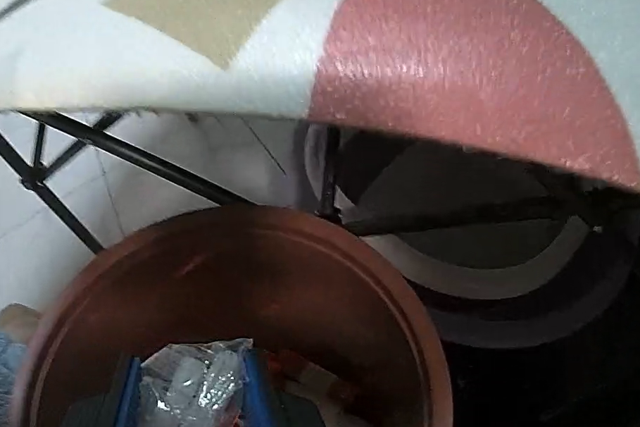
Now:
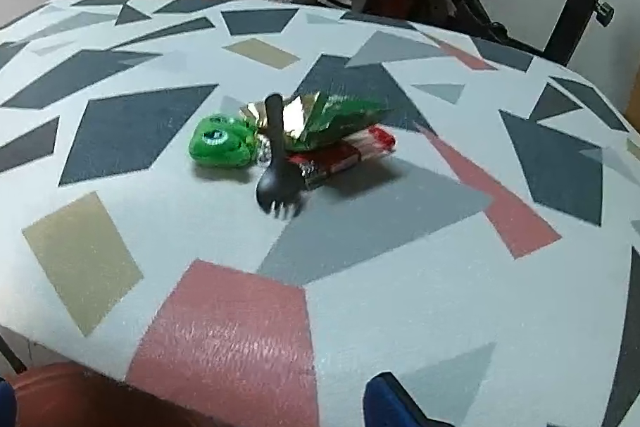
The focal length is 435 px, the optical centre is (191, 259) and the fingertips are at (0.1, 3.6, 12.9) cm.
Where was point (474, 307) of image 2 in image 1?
out of view
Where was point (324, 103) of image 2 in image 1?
out of view
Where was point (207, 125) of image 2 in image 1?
out of view
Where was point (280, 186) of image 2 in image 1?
out of view
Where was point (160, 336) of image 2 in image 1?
[348, 43]
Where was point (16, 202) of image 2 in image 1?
out of view
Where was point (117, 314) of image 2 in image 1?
[268, 31]
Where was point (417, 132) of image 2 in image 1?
out of view
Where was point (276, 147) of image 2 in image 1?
out of view
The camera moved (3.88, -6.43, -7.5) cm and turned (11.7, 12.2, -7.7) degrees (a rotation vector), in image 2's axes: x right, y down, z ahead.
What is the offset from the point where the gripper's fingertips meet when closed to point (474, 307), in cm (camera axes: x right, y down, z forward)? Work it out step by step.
In image 1: out of view, so can't triangulate
Depth by eye ≈ 17.3 cm
Right of the camera ≈ 13.4 cm
Down from the camera ≈ 2.3 cm
From the fingertips = (right, down, depth) - fingertips = (13.4, 2.3, 17.3) - (0.1, 3.6, 12.9) = (13.3, -1.3, 4.4) cm
Between the fingers? no
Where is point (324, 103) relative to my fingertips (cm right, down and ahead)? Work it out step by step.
In image 1: out of view, so can't triangulate
Depth by eye ≈ 24.9 cm
Right of the camera ≈ 8.3 cm
Down from the camera ≈ -9.7 cm
From the fingertips = (right, down, depth) - fingertips = (8.3, -9.7, 24.9) - (0.1, 3.6, 12.9) = (8.2, -13.3, 12.0) cm
Between the fingers? no
